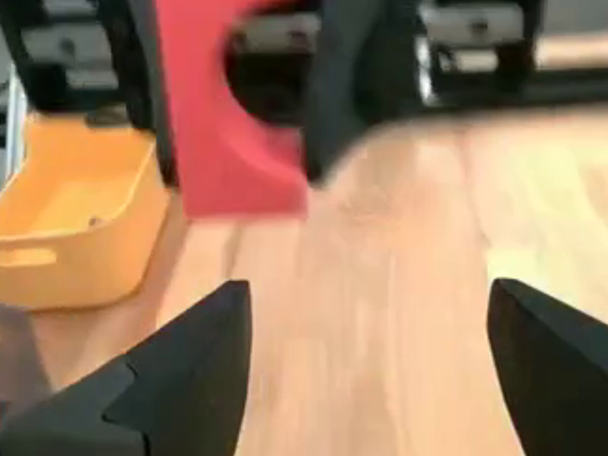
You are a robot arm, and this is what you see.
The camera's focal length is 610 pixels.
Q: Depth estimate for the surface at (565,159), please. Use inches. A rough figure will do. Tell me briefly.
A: Approximately 21 inches.
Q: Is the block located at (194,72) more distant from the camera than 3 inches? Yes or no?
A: yes
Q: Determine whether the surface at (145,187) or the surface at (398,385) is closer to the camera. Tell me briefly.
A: The surface at (398,385) is nearer the lens.
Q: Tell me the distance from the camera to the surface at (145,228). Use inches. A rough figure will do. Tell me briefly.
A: It's roughly 18 inches from the lens.
